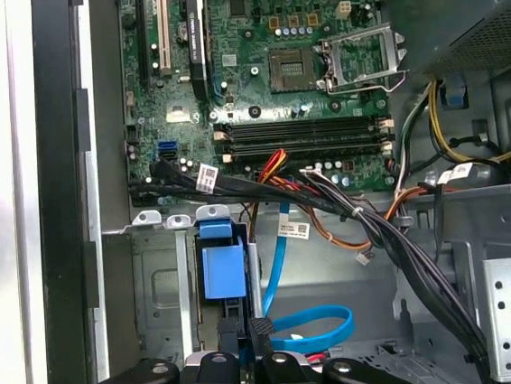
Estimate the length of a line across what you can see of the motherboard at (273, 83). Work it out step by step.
Physical span ≈ 23.1 cm
Edge pixels: (125, 83), (376, 83)
Apparent span = 376 − 125 = 251 px
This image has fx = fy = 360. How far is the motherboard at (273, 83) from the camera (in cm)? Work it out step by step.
Distance from the camera = focal length × physical span / apparent span = 360 × 23.1 / 251 = 33.1 cm
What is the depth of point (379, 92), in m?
0.33
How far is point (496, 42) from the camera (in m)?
0.25
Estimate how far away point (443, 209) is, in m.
0.26
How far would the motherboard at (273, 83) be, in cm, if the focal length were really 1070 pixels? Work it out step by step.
Distance from the camera = focal length × physical span / apparent span = 1070 × 23.1 / 251 = 98.5 cm
